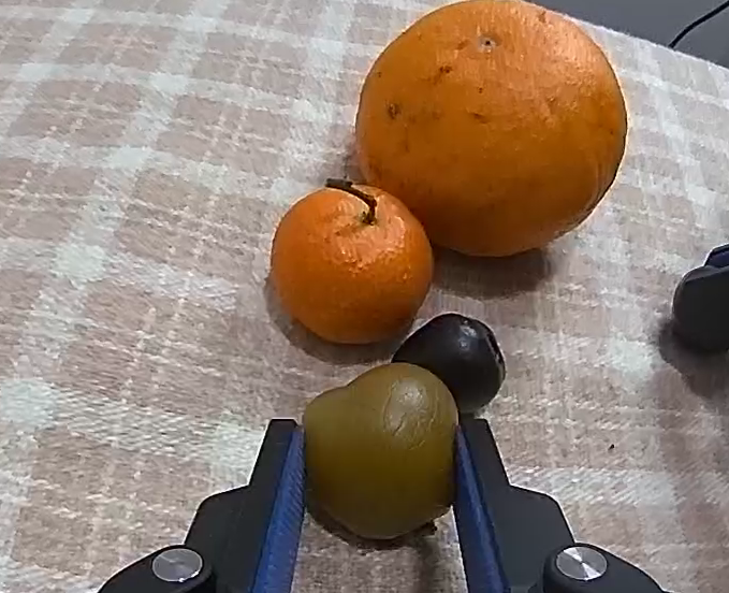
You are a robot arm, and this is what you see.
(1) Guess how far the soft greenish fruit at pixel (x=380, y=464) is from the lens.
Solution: 11.1 cm.
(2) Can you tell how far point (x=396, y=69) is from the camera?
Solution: 16.0 cm.
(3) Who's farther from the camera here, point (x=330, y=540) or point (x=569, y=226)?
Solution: Point (x=569, y=226).
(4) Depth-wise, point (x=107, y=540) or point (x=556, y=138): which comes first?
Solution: Point (x=107, y=540).
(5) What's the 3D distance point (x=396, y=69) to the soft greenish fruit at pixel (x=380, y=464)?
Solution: 9.9 cm.
